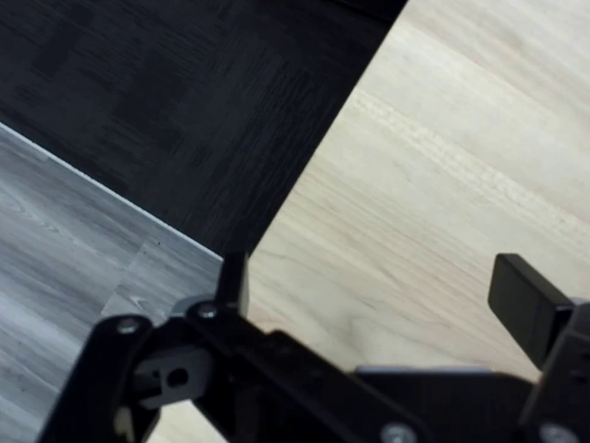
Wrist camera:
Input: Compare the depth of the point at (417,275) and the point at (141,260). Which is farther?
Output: the point at (141,260)
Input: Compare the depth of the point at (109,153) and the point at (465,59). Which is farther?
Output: the point at (109,153)
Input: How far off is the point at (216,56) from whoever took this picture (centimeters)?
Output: 111.5 cm
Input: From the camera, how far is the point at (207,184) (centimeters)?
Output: 110.9 cm
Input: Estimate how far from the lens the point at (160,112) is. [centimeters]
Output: 110.9 cm
